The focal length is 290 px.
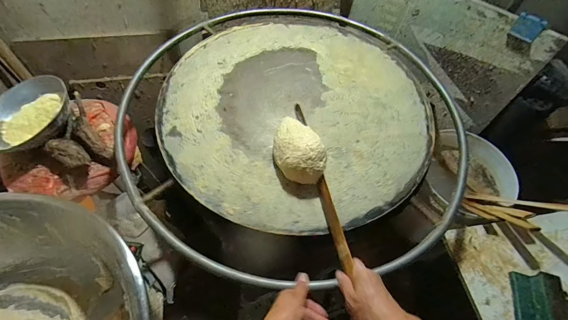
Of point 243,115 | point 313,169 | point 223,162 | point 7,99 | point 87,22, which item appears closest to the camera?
point 313,169

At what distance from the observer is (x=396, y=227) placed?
1.012m

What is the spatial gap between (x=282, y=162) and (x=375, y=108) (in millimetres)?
293

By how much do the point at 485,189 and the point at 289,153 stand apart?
67.5cm

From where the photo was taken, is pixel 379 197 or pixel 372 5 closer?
pixel 379 197

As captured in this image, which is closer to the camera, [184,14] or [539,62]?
[539,62]

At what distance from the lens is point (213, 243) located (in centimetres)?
84.9

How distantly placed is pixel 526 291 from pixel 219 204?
2.337 ft

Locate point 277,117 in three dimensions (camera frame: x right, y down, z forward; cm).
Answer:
(-1.5, -9.8, 66.6)

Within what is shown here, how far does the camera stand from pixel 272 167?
601 mm

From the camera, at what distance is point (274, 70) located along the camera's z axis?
74.5 centimetres

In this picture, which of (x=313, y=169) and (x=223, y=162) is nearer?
(x=313, y=169)

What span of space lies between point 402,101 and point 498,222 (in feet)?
1.300

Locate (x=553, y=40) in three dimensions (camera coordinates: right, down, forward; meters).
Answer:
(0.712, -0.314, 0.770)

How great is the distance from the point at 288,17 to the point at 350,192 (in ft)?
1.967

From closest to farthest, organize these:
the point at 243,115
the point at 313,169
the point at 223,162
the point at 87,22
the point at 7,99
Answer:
the point at 313,169 < the point at 223,162 < the point at 243,115 < the point at 7,99 < the point at 87,22

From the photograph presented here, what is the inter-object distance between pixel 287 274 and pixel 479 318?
46.8cm

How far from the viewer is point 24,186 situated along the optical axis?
70.3cm

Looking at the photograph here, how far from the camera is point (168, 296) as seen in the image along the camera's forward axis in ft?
2.141

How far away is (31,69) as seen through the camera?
1018 mm

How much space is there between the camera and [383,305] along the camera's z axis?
407mm

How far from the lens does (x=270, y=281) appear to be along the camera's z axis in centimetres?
49.6

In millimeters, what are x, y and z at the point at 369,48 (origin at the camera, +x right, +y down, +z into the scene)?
(235, -305, 801)
